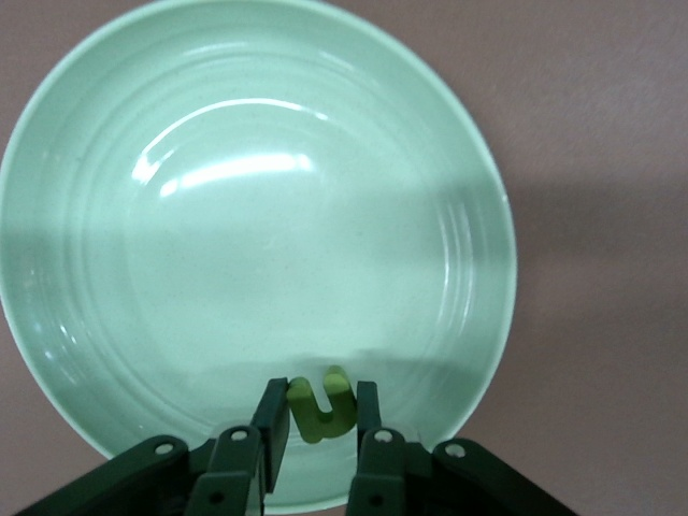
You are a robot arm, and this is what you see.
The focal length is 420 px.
Question: Point to the small green foam u-shaped letter, then give the depth in cm.
Answer: (309,421), 14.8 cm

Question: Point to the pale green plate, then give the depth in cm.
Answer: (215,215), 17.5 cm

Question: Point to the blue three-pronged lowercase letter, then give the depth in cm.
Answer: I don't see any blue three-pronged lowercase letter in this image.

